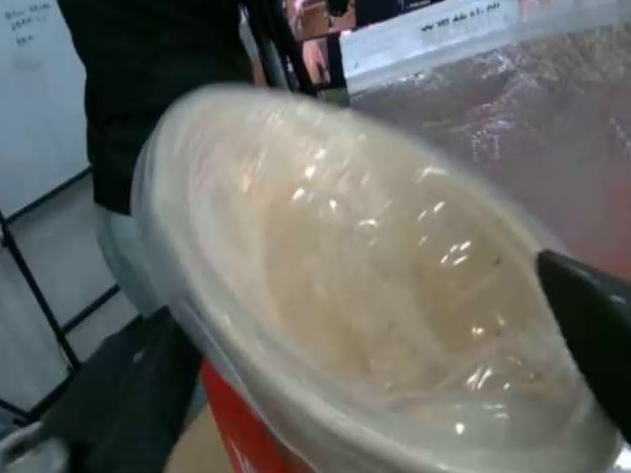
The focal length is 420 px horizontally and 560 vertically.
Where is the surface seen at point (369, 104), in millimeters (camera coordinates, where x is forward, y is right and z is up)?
(302, 40, 73)

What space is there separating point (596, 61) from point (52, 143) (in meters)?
2.048

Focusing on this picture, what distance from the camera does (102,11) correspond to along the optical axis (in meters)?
0.603

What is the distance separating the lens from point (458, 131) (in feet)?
0.963

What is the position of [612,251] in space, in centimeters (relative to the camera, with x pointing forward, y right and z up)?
(27.8, 21.0, -0.8)

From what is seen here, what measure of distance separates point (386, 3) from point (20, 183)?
1.612 meters

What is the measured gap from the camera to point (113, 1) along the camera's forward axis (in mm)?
594

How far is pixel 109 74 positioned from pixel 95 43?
36 mm

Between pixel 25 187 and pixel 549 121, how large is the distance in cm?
205.0

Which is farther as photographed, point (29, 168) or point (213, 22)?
point (29, 168)

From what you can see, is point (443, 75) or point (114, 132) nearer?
point (443, 75)

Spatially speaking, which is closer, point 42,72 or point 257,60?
point 257,60

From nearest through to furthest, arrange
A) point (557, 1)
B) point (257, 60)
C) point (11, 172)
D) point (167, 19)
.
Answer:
point (557, 1) < point (167, 19) < point (257, 60) < point (11, 172)

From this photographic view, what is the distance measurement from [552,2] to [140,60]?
560mm

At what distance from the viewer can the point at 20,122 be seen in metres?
1.739

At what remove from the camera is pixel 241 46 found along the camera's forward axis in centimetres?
72.7

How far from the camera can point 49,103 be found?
1786 mm

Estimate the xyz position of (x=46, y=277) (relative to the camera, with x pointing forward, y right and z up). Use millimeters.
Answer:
(1931, -1229, -139)

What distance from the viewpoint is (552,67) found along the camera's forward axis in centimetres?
26.0

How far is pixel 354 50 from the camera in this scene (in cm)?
30.0

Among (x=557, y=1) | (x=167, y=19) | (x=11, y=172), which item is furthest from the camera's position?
(x=11, y=172)

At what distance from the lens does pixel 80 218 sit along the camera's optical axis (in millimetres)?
1983

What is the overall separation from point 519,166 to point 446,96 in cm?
6.5
